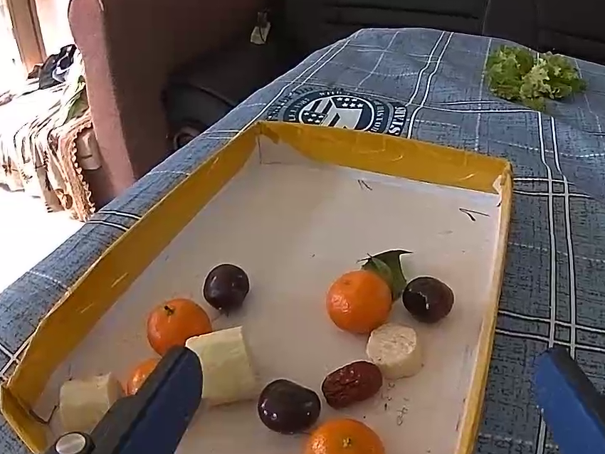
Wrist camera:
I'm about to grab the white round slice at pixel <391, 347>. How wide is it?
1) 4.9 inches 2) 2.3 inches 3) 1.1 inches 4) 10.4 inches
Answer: 3
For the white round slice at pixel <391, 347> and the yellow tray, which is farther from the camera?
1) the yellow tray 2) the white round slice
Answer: 1
